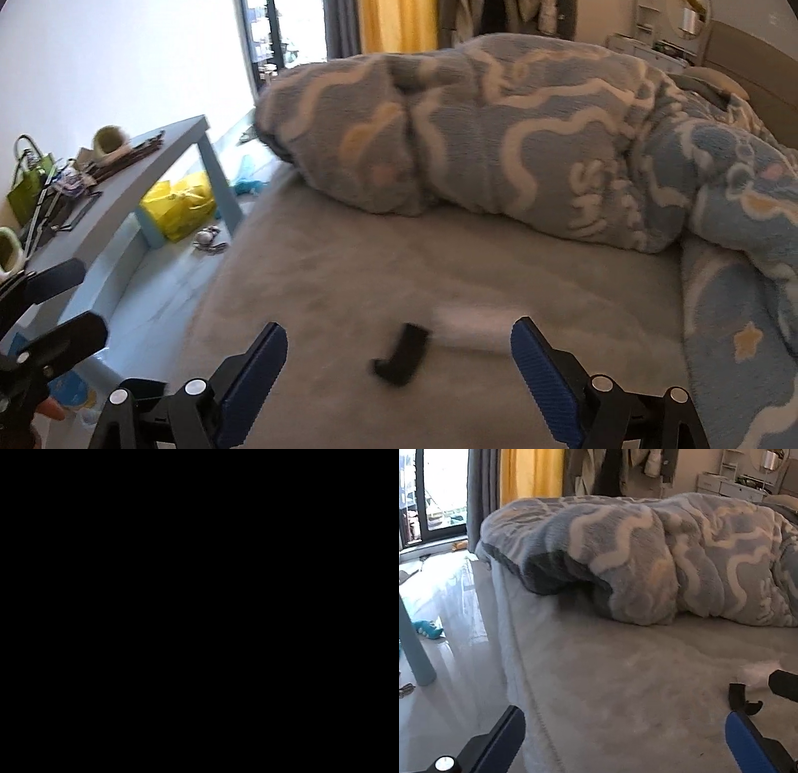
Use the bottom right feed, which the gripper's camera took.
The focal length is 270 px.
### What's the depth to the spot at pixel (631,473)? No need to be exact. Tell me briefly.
I'd say 1.9 meters.

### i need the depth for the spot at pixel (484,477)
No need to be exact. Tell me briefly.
Maybe 1.5 meters.

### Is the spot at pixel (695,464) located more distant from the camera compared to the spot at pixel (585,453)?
Yep.

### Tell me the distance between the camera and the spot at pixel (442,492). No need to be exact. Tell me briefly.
1.8 meters or so.

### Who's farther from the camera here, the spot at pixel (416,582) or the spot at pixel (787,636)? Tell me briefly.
That's the spot at pixel (416,582).

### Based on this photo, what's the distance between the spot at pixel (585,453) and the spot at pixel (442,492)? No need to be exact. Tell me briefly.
1.2 meters or so.

